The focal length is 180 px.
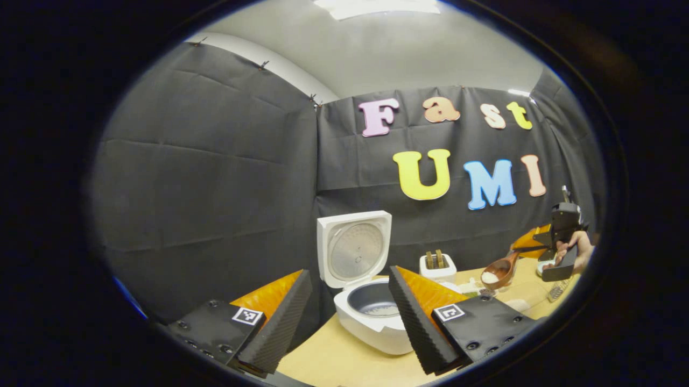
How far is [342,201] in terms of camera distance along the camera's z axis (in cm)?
110.2

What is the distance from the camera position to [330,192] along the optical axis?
3.753ft

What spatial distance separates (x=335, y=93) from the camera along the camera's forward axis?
268.3 cm

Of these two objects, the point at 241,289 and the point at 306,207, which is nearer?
the point at 241,289

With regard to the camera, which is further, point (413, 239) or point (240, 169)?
point (413, 239)

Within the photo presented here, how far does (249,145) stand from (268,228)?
1.609 feet

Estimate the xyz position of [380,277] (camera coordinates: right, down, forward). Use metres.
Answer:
(0.205, 0.558, 0.919)

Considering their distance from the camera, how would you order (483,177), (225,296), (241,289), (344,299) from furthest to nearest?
(483,177) → (241,289) → (225,296) → (344,299)

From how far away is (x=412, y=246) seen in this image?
0.921 meters

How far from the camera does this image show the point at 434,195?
35.41 inches

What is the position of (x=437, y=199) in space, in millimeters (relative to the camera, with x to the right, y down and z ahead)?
(523, 22, 890)

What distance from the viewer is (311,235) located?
1091 millimetres

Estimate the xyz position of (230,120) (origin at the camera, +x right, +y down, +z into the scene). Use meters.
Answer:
(-0.562, -0.413, 0.615)

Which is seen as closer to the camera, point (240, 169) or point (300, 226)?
point (240, 169)

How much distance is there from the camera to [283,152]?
95.6 cm

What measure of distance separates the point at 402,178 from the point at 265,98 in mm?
1010

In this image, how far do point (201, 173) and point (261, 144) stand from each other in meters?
0.392

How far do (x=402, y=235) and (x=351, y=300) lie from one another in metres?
0.615

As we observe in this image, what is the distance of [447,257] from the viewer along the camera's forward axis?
599 millimetres

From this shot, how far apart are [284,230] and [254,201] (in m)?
0.258

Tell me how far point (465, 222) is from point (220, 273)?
1.281 meters

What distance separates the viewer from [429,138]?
0.939 m

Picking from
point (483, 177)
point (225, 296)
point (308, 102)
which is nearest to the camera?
point (225, 296)
